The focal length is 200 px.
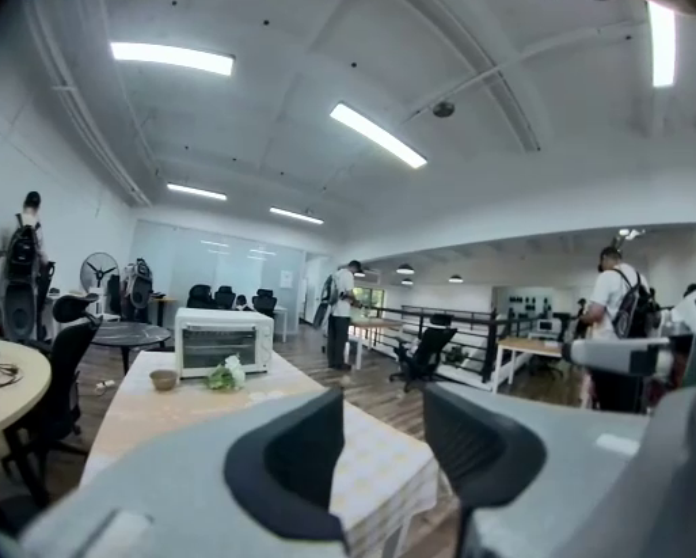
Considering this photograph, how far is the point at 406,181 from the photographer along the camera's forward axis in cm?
415.8

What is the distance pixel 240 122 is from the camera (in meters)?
2.811

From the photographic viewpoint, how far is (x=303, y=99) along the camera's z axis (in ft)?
7.748

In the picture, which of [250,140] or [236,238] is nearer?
[250,140]

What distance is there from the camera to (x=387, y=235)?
4.545m

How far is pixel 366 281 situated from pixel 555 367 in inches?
205.07

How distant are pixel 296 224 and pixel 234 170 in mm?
2101

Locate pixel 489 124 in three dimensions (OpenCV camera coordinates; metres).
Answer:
(1.888, -2.207, 2.053)

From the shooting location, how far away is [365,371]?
3027mm

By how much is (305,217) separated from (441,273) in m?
3.855

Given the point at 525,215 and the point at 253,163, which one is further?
the point at 253,163

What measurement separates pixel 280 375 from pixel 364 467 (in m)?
0.669

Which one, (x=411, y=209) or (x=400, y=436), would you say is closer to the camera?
(x=400, y=436)

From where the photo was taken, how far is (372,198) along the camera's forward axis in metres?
5.229

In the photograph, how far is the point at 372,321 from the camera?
3.582m

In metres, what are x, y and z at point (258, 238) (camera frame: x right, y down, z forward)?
(-2.309, -1.042, 5.101)

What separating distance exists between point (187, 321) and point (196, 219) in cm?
496.3

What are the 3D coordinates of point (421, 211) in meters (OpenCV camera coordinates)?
(1.422, -1.357, 3.766)

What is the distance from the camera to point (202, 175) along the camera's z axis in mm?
4038

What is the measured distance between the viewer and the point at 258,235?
5.106 meters

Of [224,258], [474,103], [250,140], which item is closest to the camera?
[474,103]

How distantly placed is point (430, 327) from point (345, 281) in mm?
1423

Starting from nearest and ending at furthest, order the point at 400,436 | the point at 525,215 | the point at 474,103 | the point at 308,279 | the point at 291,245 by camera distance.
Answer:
the point at 400,436 → the point at 474,103 → the point at 525,215 → the point at 291,245 → the point at 308,279
